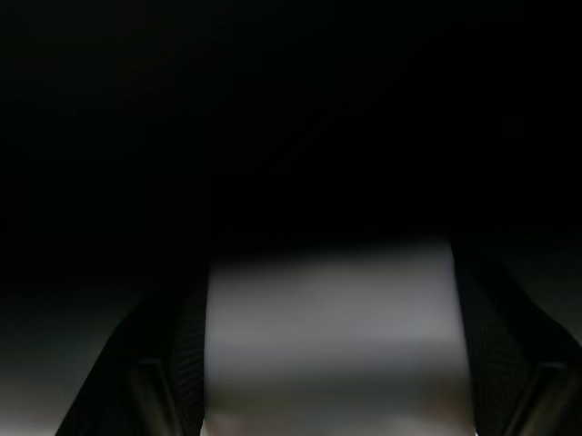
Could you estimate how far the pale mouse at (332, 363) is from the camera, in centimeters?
7.5
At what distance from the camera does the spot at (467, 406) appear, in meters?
0.073
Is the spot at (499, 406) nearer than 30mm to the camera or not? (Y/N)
N
